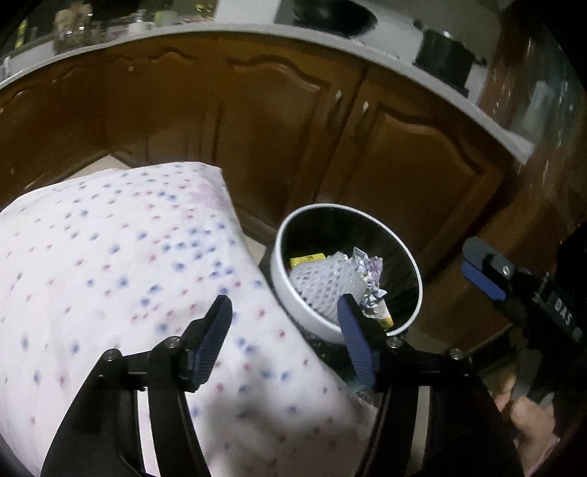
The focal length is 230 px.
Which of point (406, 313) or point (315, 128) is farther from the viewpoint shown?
point (315, 128)

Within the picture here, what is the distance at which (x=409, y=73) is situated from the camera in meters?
0.336

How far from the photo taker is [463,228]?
0.500 m

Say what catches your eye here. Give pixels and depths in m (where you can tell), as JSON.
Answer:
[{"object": "white dotted cloth", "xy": [110, 264], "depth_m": 0.198}, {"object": "white foam net sleeve", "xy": [323, 282]}, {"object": "yellow wrapper", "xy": [305, 258]}]

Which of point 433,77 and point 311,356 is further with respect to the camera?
point 433,77

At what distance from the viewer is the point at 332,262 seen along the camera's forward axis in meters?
0.210

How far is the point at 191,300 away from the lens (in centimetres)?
20.0

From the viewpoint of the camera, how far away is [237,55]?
0.484 metres

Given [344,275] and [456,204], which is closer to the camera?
[344,275]

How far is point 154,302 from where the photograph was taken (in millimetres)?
188

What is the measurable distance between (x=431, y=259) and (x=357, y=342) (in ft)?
2.240

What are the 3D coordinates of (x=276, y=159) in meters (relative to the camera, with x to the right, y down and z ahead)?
(-0.021, -0.248, 0.657)

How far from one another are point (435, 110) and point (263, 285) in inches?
21.12

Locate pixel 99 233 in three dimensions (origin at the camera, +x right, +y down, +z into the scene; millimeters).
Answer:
(-230, -10, 217)

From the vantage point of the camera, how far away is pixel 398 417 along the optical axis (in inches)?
1.68

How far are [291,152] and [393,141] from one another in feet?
0.945

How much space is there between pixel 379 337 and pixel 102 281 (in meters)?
0.252

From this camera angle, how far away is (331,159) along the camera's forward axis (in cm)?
58.3
